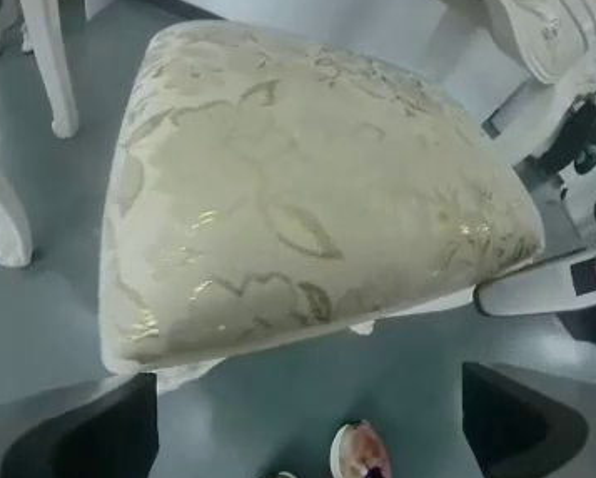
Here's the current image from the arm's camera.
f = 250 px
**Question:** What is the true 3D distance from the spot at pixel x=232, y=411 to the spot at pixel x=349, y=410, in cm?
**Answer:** 22.2 cm

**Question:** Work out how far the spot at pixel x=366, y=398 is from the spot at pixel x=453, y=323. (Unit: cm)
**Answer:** 35.6 cm

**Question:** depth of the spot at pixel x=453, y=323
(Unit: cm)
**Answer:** 61.6 cm

